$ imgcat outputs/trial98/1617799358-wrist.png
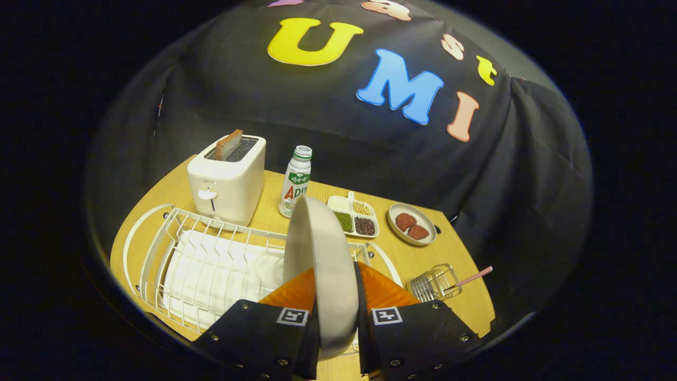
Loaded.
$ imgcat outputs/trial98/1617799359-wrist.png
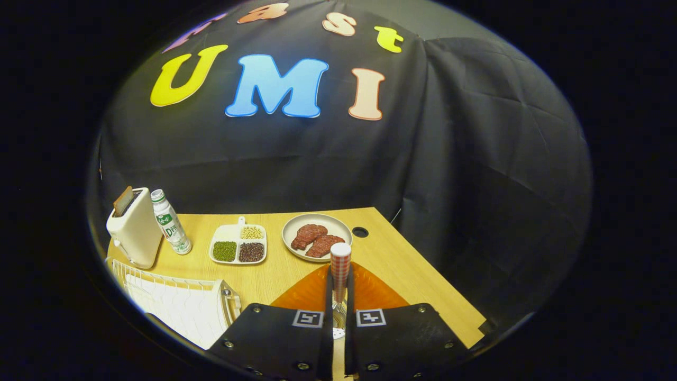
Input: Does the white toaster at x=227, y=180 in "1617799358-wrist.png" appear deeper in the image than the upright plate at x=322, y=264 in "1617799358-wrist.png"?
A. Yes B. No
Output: A.
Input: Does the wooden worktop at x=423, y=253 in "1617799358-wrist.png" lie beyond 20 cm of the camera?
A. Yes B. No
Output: A.
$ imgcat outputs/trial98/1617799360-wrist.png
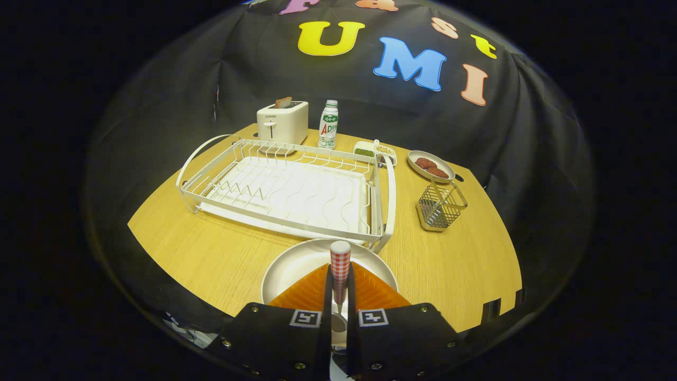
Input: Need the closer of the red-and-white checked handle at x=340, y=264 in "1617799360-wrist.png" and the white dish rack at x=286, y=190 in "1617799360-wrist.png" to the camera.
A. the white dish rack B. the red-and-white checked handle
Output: B.
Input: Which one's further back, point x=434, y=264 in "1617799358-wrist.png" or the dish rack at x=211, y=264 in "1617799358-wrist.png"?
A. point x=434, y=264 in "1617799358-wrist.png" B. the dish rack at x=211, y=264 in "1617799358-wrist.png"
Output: A.
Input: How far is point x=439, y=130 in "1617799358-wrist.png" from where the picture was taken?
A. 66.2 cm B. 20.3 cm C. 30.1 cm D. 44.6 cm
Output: A.
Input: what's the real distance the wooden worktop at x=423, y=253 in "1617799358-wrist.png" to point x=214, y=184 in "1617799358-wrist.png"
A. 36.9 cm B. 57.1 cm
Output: B.
